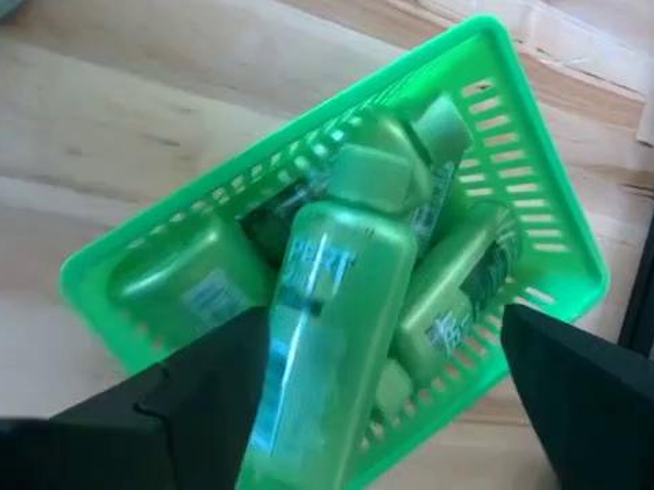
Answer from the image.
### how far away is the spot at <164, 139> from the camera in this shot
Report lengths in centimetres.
17.0

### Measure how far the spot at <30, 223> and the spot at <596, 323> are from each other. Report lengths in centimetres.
26.8

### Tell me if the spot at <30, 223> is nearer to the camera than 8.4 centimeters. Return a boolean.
False

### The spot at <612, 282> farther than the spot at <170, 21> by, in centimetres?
6.5

